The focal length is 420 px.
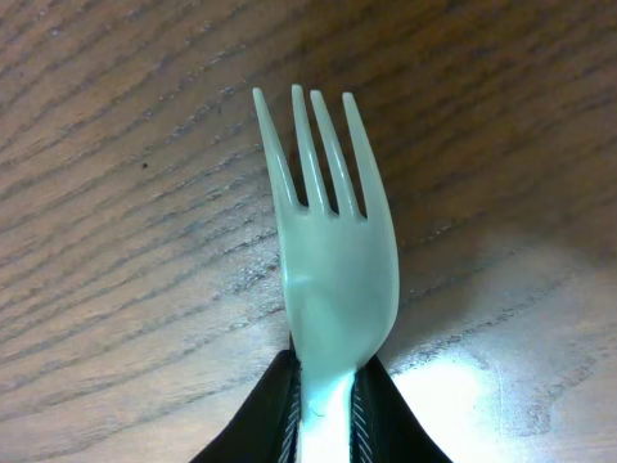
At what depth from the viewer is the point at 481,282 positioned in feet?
0.265

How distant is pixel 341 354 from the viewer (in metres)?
0.091

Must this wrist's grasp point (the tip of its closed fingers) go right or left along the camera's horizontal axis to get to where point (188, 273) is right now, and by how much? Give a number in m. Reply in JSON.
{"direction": "left", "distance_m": 0.030}

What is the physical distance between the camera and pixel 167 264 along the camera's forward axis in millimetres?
95

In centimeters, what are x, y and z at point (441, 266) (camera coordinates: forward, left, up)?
(8.1, -2.6, -0.7)

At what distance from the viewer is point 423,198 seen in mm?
77

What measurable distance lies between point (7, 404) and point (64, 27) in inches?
4.44

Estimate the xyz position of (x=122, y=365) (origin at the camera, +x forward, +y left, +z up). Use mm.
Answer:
(111, 49, -35)

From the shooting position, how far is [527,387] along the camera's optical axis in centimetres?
8.8

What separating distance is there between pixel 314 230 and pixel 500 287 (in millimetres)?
38

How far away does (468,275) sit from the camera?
0.081 m

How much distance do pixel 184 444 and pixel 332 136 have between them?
97mm

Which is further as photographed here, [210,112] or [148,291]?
[148,291]

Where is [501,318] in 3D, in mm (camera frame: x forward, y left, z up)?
(83, -39, -18)

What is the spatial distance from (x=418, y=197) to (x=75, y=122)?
0.231 feet

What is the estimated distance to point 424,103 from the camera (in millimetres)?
70

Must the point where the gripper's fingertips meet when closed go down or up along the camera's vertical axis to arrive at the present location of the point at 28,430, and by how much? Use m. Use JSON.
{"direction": "down", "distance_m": 0.027}

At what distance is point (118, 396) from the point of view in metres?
0.116

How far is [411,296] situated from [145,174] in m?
0.060

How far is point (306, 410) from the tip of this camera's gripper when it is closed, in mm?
10

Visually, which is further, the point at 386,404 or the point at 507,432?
the point at 507,432

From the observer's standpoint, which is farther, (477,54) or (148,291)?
(148,291)

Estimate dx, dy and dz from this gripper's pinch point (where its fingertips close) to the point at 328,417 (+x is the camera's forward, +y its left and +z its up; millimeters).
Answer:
(5, -1, -10)

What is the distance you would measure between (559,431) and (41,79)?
0.133 m

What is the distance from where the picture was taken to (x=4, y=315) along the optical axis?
114mm
